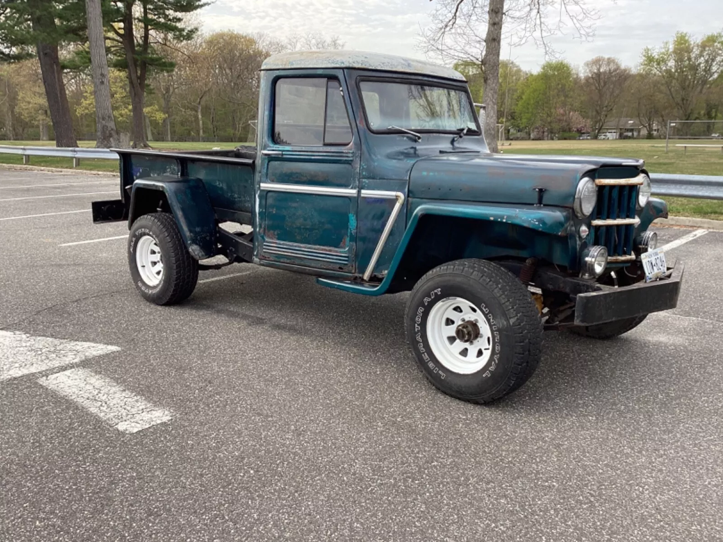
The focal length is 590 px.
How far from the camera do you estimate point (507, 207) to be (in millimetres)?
3195

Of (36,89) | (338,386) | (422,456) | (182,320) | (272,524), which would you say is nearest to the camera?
(272,524)

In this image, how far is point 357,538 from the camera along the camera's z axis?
2177 millimetres

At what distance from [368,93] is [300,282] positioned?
2381 mm

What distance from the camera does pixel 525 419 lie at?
3114 millimetres

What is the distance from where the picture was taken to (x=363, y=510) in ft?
7.67

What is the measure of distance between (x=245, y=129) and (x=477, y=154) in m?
51.9

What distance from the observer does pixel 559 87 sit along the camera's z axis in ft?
261

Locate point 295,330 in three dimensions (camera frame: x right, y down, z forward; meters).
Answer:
(-0.50, 0.45, 4.47)

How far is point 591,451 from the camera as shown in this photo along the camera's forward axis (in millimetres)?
2799

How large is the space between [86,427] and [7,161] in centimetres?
2226

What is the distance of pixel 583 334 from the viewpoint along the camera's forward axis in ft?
14.5

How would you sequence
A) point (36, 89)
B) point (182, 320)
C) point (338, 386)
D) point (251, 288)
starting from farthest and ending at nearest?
point (36, 89) > point (251, 288) > point (182, 320) > point (338, 386)

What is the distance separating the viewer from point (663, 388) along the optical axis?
11.4 ft

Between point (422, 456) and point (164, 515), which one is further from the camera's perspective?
point (422, 456)

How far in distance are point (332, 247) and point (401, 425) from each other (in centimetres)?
147

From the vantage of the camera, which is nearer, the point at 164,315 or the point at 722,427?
the point at 722,427

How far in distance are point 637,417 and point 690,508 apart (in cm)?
81

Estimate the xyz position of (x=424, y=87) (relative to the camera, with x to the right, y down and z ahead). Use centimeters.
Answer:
(45, -133, 427)

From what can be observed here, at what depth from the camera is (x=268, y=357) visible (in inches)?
154

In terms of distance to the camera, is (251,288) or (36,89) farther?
(36,89)

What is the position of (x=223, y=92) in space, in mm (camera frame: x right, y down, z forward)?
(-12366, -16006, 53209)

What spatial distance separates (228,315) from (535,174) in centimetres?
273
